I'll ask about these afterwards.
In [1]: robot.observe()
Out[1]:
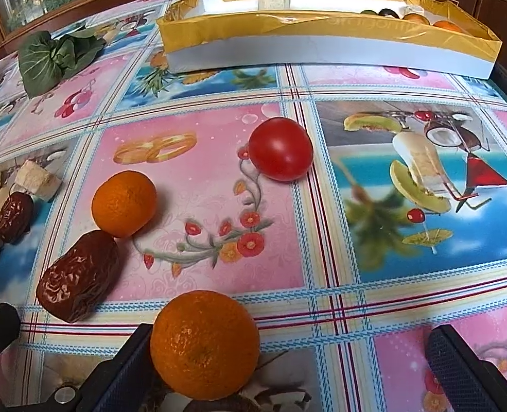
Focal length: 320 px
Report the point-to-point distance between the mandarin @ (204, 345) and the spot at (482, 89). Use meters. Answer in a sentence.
The distance is about 0.287 metres.
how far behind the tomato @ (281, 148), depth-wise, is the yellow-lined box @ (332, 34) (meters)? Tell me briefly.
0.065 metres more distance.
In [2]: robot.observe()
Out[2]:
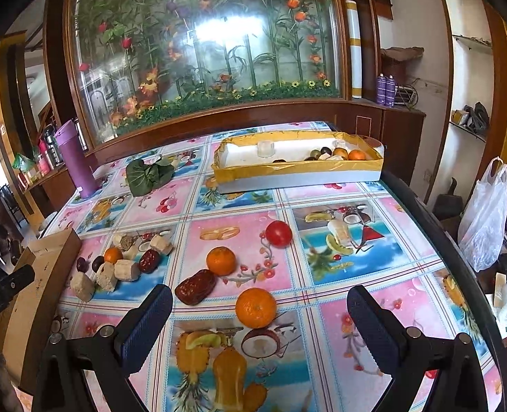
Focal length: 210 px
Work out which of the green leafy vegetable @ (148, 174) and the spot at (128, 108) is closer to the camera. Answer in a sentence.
The nearer one is the green leafy vegetable @ (148, 174).
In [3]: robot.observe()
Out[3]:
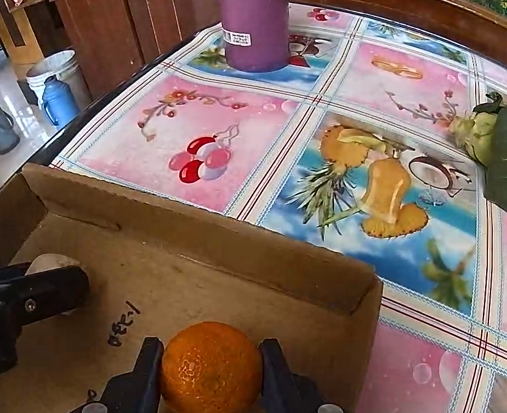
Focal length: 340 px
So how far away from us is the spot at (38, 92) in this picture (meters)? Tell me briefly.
Looks like 1.389 metres.
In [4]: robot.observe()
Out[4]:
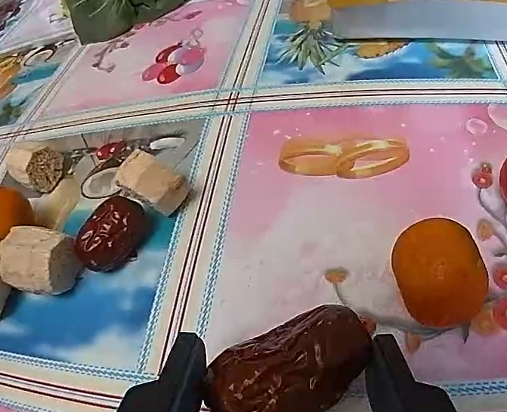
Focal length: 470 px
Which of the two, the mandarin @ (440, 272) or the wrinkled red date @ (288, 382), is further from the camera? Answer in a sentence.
I think the mandarin.
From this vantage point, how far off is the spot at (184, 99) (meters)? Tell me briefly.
0.245 metres, roughly.
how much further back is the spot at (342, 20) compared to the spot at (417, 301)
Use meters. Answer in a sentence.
My estimate is 0.111 metres.
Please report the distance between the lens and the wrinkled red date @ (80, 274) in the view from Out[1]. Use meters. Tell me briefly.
Roughly 0.113 metres.
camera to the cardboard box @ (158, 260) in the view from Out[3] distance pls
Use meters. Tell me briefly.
Roughly 0.163 metres.
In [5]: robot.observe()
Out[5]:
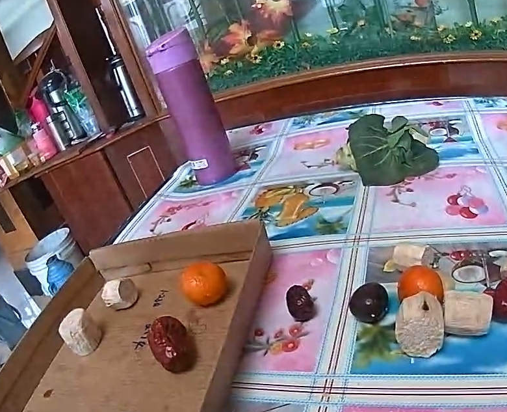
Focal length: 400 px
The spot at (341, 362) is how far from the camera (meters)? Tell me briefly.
Estimated at 0.226 metres.
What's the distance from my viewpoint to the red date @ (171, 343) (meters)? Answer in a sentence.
It's 0.252 metres away.
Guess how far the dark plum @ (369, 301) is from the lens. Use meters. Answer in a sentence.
The dark plum @ (369, 301) sits about 0.242 metres away.
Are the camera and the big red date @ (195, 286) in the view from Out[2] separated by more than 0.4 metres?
nope
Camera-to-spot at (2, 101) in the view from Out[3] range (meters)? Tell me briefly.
About 2.065 metres from the camera.
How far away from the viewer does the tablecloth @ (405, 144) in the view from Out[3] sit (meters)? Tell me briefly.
Roughly 0.228 metres from the viewpoint.
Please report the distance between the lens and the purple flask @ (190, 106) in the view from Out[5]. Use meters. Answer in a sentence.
The depth is 0.524 metres.
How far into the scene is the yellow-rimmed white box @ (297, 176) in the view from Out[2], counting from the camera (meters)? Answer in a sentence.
That's 0.331 metres.
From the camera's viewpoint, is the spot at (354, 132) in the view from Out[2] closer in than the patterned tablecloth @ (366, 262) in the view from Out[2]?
nope
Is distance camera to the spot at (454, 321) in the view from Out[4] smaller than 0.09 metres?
nope
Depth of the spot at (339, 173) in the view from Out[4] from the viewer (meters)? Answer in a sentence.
The spot at (339, 173) in the view from Out[4] sits about 0.186 metres away.
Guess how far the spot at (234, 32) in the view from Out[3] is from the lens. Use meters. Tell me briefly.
Approximately 0.279 metres.
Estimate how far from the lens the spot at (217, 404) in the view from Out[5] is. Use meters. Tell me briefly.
0.204 metres from the camera.
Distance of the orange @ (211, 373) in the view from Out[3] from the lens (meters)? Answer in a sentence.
The depth is 0.097 metres.
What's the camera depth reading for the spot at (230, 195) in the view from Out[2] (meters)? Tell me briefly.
Close to 0.350 metres.
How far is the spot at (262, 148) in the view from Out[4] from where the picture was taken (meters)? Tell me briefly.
Approximately 0.206 metres.
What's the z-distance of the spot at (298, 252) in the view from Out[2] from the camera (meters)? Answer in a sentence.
That's 0.236 metres.
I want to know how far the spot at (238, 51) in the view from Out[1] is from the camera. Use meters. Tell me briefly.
Roughly 0.224 metres.
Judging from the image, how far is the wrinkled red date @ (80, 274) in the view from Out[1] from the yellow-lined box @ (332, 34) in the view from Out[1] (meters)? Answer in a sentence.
They're about 0.222 metres apart.
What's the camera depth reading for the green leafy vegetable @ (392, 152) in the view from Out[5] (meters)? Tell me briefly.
0.419 metres, roughly.
